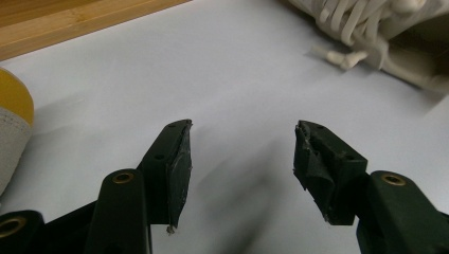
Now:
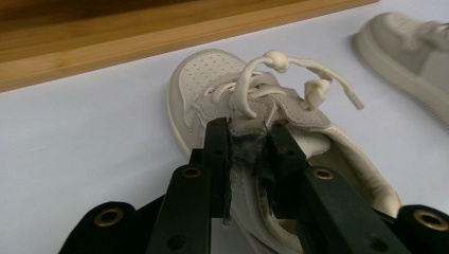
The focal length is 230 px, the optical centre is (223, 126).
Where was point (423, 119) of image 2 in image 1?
out of view
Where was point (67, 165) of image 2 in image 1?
[111, 114]
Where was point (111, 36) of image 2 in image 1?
out of view
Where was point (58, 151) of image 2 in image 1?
[98, 102]
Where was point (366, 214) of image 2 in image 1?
on the gripper
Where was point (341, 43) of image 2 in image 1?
out of view
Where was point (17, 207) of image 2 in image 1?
[70, 158]
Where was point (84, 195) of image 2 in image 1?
[137, 140]
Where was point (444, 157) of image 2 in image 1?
out of view
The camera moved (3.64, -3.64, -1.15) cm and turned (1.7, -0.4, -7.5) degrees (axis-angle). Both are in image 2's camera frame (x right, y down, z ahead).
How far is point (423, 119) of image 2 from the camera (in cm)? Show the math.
Match in image 1: out of view, so can't triangulate
Depth ≈ 20.6 cm
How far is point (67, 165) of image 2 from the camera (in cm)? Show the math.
Match in image 1: (111, 114)
Lens distortion: small
With the camera's turn undone = (111, 114) rotated by (-1.7, 0.4, 7.5) degrees = (115, 107)
Shift in y = 107 - 165 = -58 px
Pixels from centre = 107 - 126 = -19 px
Depth = (focal length · move down - pixels from centre · move ahead) / shift = (230 · (-3.64) - (-19) · (-1.15)) / (-58) = (-837.2 - 21.85) / (-58) = -859.05 / (-58) = 14.8 cm
